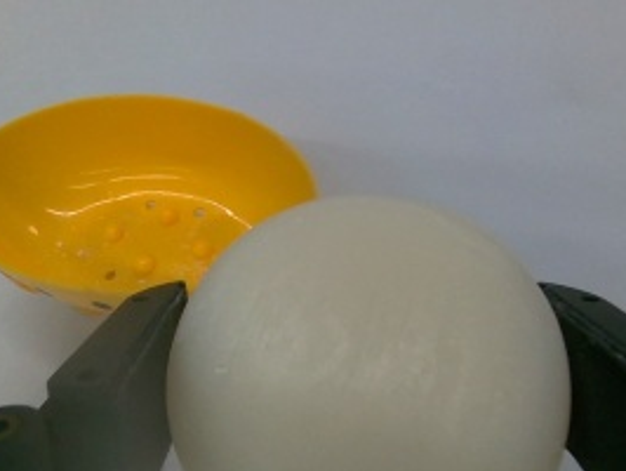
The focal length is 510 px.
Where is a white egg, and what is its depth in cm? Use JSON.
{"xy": [368, 382], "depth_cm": 7.0}
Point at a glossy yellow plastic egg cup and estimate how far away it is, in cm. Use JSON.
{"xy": [102, 196], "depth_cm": 19.1}
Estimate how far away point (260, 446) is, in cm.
7.1
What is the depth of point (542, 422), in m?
0.07
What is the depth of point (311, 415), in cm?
7.0
